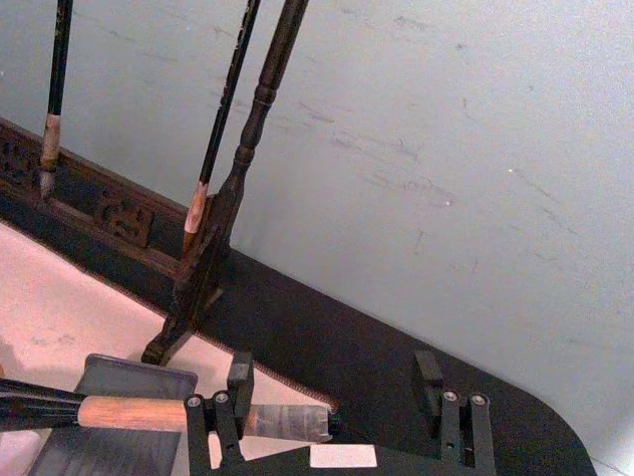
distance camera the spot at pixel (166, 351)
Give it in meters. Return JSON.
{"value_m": 0.283}
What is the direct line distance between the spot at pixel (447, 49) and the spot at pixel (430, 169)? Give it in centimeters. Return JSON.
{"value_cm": 10.7}
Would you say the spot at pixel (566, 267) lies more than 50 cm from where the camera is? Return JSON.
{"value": false}
